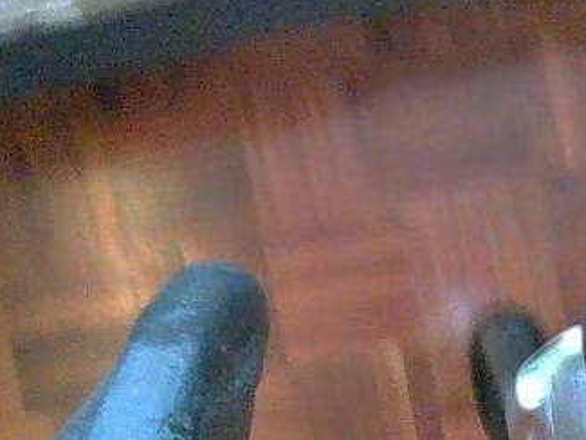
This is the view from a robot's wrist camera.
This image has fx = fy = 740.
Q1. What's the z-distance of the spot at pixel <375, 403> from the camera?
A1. Around 63.4 centimetres

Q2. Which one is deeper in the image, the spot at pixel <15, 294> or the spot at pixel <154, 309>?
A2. The spot at pixel <15, 294>

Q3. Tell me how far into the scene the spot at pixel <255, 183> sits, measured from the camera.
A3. Around 66.0 centimetres

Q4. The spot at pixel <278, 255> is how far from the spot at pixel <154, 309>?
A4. Around 56.9 centimetres

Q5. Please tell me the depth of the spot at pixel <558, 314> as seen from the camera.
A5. Around 61.4 centimetres

